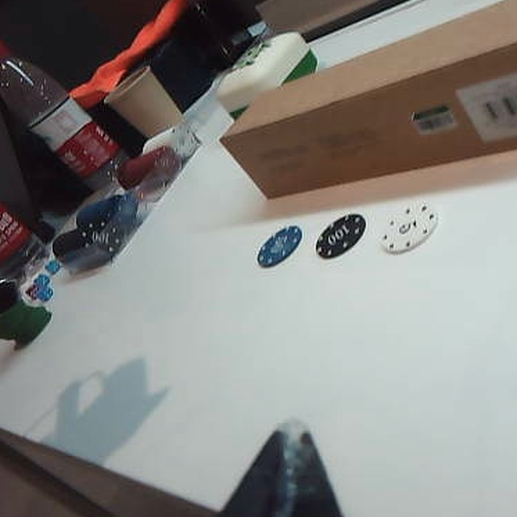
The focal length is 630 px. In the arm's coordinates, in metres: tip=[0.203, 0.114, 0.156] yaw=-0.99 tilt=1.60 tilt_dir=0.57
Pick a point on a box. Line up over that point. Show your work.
Box: pixel (424, 93)
Going straight down, the gripper lands: below the picture
Offset right in the picture ~ 0.007 m
Offset up in the picture ~ 0.295 m
Picture right, in the arm's axes = (cos(yaw), sin(yaw)) = (cos(-0.99), sin(-0.99)) = (0.549, -0.836)
Picture up, in the arm's axes = (-sin(yaw), cos(yaw)) = (0.836, 0.549)
Move = offset right * picture right + offset up * picture up = 0.007 * (0.549, -0.836) + 0.295 * (0.836, 0.549) = (0.250, 0.156) m
Goal = tip + move = (0.203, 0.114) + (0.250, 0.156) = (0.453, 0.270) m
Distance to move = sqrt(0.250**2 + 0.156**2) = 0.295 m
Lined up before moving (within 0.02 m)? 0.295 >= 0.02, so no
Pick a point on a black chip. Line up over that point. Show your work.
Black chip: pixel (343, 236)
Going straight down, the gripper lands: below the picture
Offset right in the picture ~ -0.085 m
Offset up in the picture ~ 0.279 m
Picture right, in the arm's axes = (cos(yaw), sin(yaw)) = (cos(-0.99), sin(-0.99)) = (0.549, -0.836)
Picture up, in the arm's axes = (-sin(yaw), cos(yaw)) = (0.836, 0.549)
Move = offset right * picture right + offset up * picture up = -0.085 * (0.549, -0.836) + 0.279 * (0.836, 0.549) = (0.187, 0.224) m
Goal = tip + move = (0.203, 0.114) + (0.187, 0.224) = (0.390, 0.338) m
Distance to move = sqrt(0.187**2 + 0.224**2) = 0.292 m
Lined up before moving (within 0.02 m)? 0.292 >= 0.02, so no
